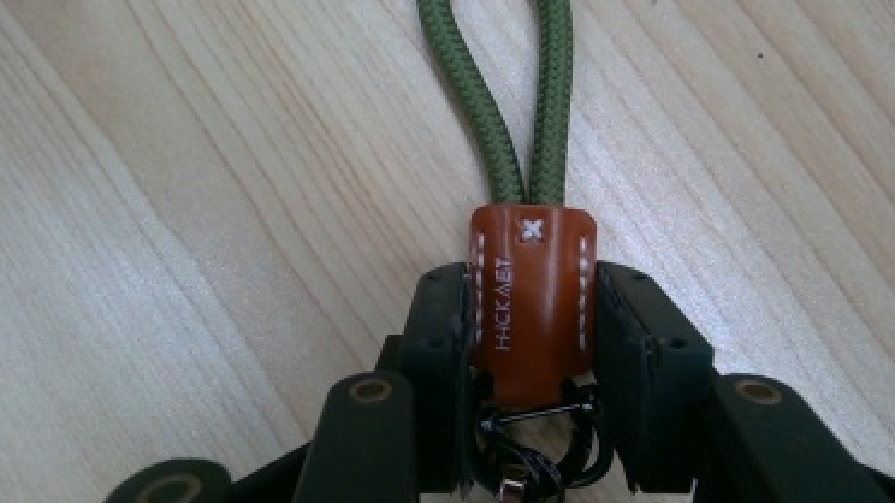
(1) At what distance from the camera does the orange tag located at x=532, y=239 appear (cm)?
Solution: 8.4 centimetres
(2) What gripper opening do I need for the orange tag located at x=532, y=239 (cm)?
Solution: 2.0 centimetres
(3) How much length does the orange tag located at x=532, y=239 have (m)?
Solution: 0.032 metres
